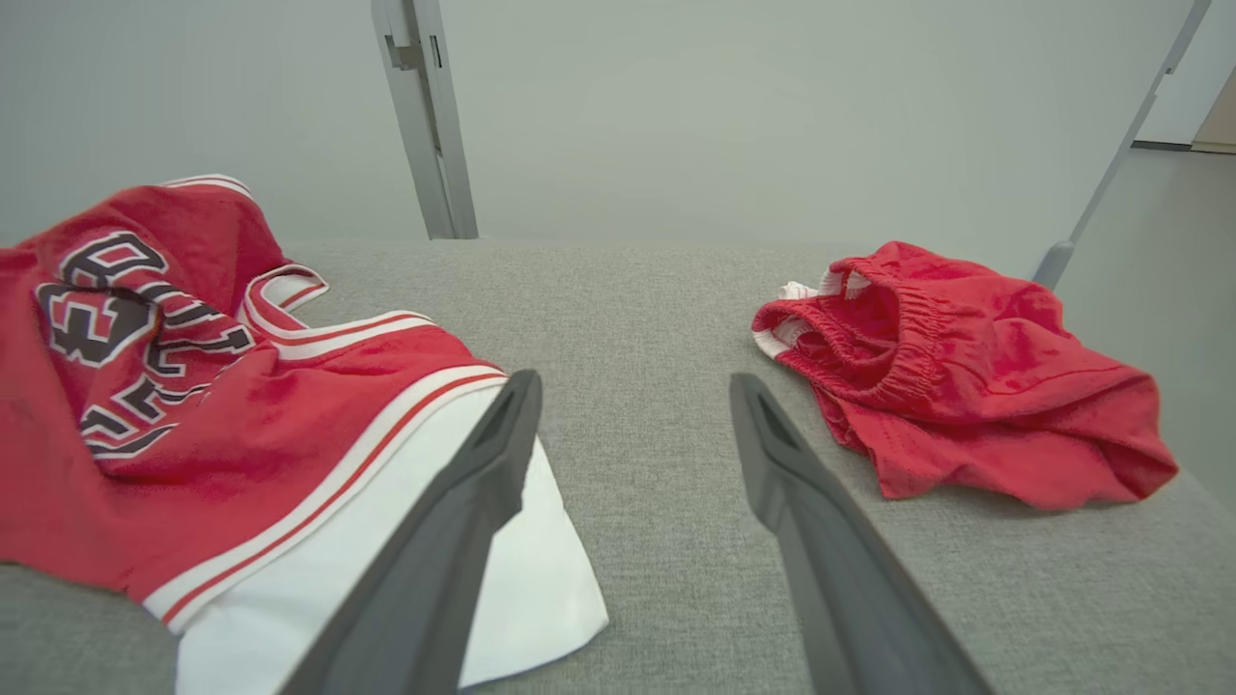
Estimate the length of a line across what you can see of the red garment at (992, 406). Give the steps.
Physical size ≈ 14.7 cm
Opposite edges: (862, 257), (1078, 505)
Size in pixels = √((1078 - 862)² + (505 - 257)²) = 329 px
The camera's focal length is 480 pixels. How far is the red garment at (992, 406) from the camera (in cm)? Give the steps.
Depth = focal length × physical size / size in pixels = 480 × 14.7 / 329 = 21.4 cm
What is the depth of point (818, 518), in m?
0.07
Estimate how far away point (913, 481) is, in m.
0.20
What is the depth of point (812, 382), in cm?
25.2
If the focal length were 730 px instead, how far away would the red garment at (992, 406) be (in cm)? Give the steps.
Depth = focal length × physical size / size in pixels = 730 × 14.7 / 329 = 32.6 cm
